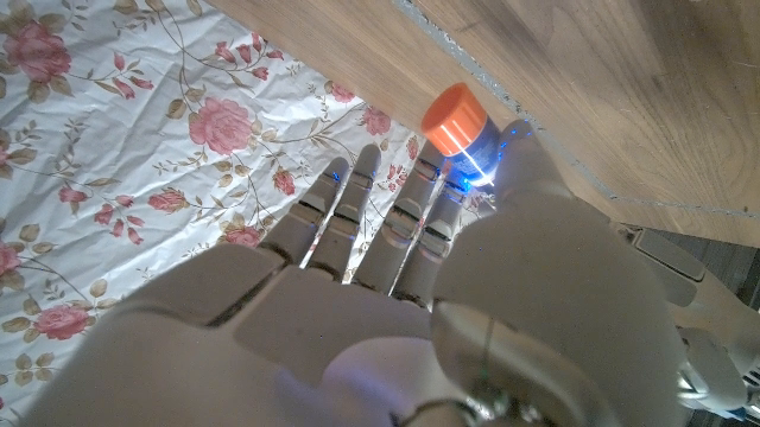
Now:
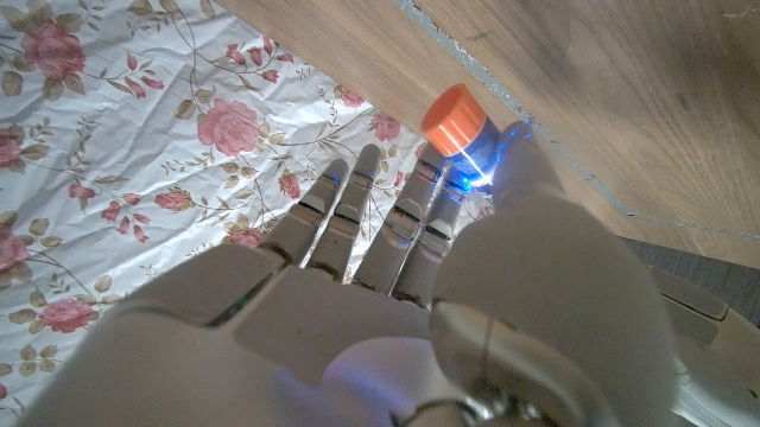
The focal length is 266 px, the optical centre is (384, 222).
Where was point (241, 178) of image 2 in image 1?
[235, 176]
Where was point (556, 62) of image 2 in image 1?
[540, 49]
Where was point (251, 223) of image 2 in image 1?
[246, 221]
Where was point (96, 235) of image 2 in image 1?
[89, 239]
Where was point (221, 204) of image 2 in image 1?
[216, 203]
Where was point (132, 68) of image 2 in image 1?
[119, 68]
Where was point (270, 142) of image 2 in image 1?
[262, 140]
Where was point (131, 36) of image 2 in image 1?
[117, 35]
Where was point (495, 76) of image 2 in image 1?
[483, 66]
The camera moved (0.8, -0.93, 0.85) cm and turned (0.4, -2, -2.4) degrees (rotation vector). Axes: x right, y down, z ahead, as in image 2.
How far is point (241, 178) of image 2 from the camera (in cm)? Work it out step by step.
Same point in image 1: (235, 176)
Lens distortion: small
Corrected for the turn = (235, 176) rotated by (-0.4, 2, 2.4) degrees = (249, 173)
Shift in x = 249 - 241 = 8 px, too small to triangulate
Depth ≈ 43.5 cm
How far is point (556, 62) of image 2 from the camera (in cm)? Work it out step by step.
Same point in image 1: (540, 49)
Lens distortion: small, but non-square pixels can throw off triangulation
Depth ≈ 22.2 cm
